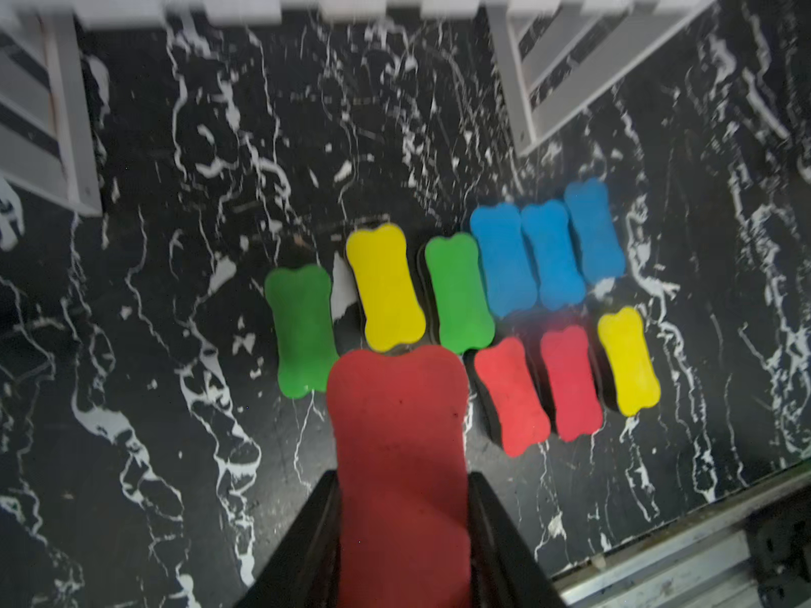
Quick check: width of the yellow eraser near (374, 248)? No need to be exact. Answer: About 33 millimetres.
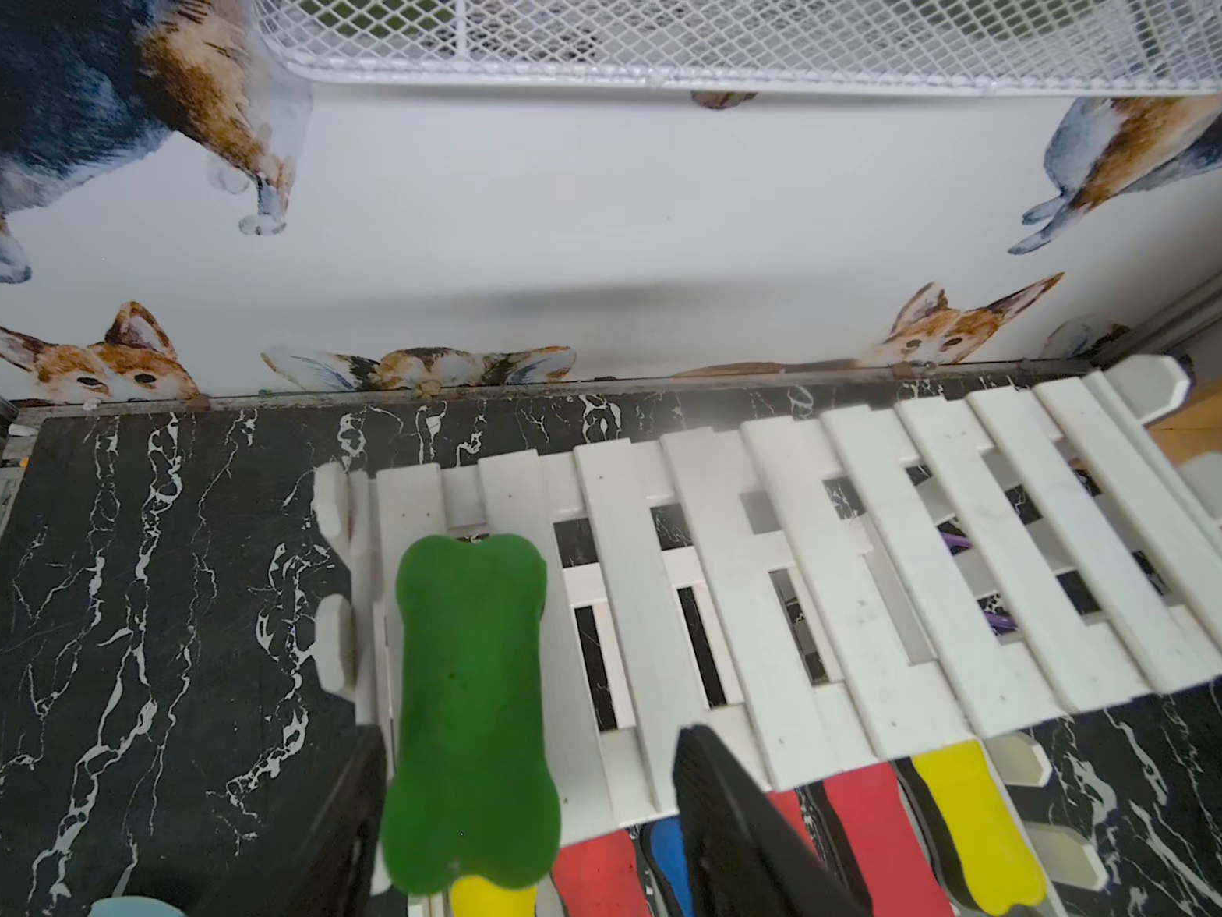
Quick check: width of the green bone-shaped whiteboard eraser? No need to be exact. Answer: About 32 millimetres.
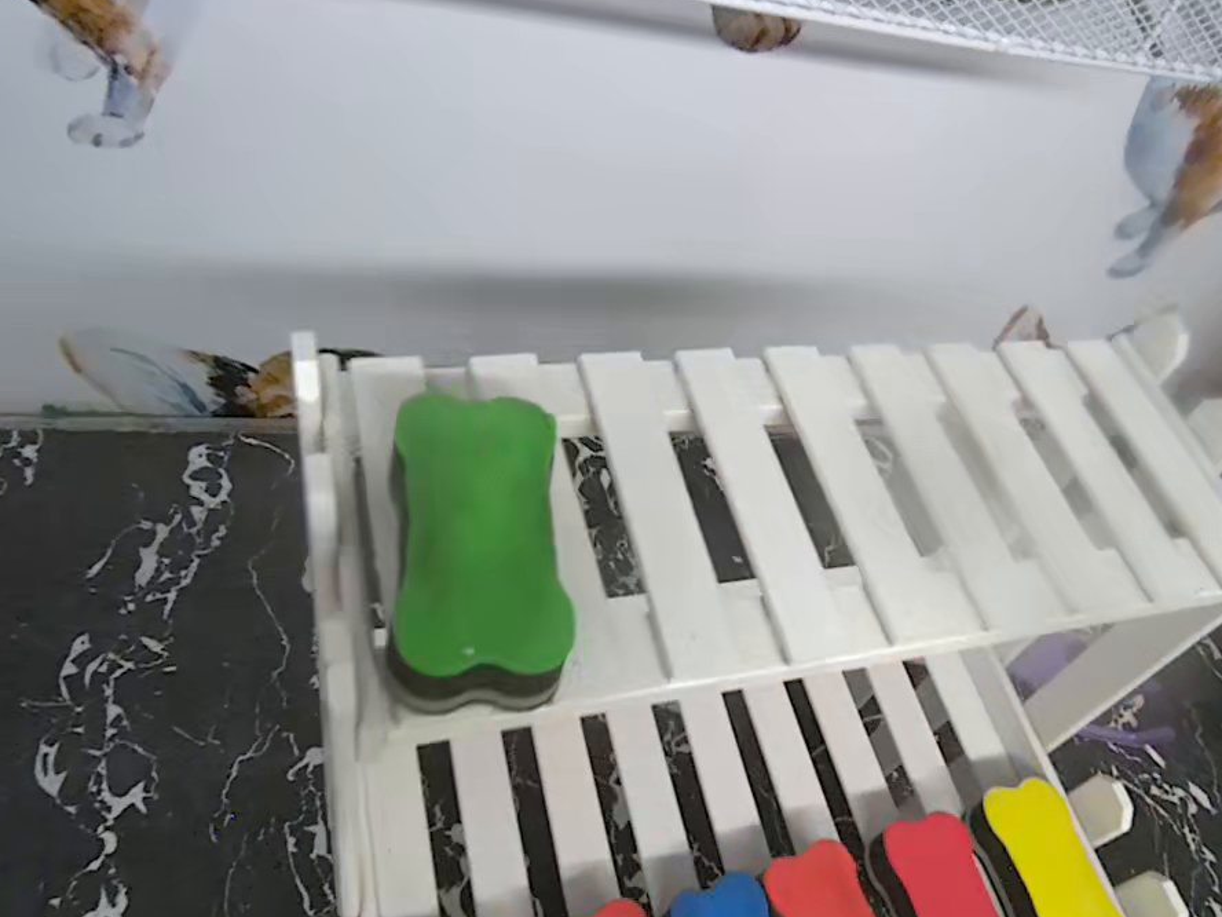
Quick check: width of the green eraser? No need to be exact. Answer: About 32 millimetres.
